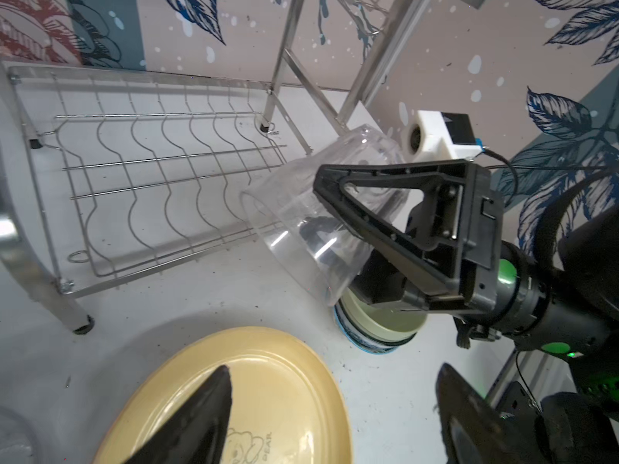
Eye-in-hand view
proximity winner the surface at x=544, y=62 vs the surface at x=123, y=331: surface at x=123, y=331
proximity winner the surface at x=174, y=270 vs the surface at x=590, y=81: surface at x=174, y=270
proximity winner the surface at x=33, y=30 vs the surface at x=430, y=178: surface at x=430, y=178
the surface at x=312, y=204 distance from lens (mm): 160
spatial distance the surface at x=312, y=204 to the surface at x=123, y=331 (mm): 250
